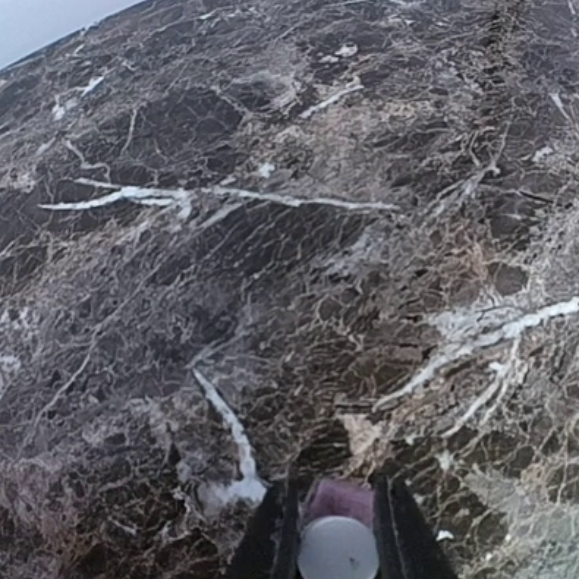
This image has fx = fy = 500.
Tell me how far the end effector's fingertips are from the white cap seen at (336,546).
Answer:
Roughly 1.1 cm.
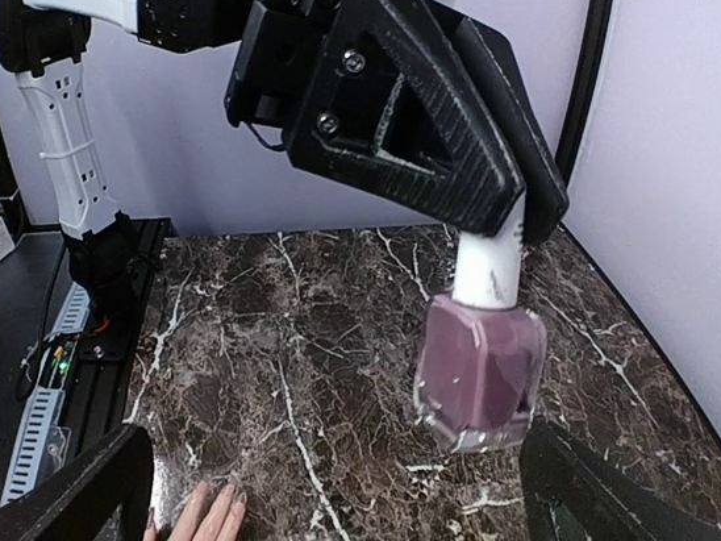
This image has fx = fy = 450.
Tell me how far the end effector's fingertips are from the small bottle seen at (483,353).
Answer:
Roughly 4.0 cm.
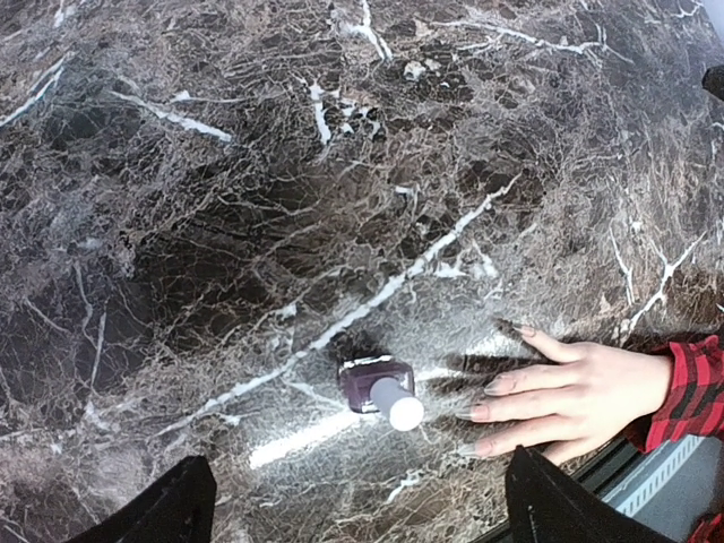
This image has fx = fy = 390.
Tell me how far the end effector's fingertips are from the purple polish bottle seen at (376,384).
Answer:
Roughly 9.1 cm.
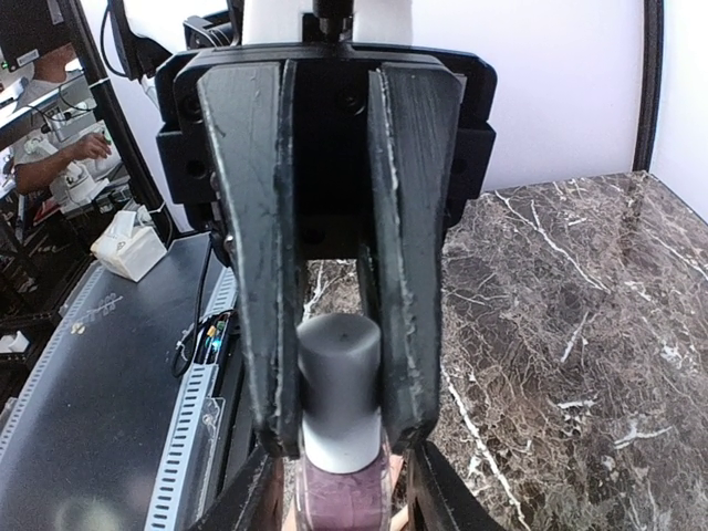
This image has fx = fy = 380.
Tell me how far the end effector's fingertips are from the purple polish bottle seen at (343,481).
Answer:
Roughly 2.5 cm.
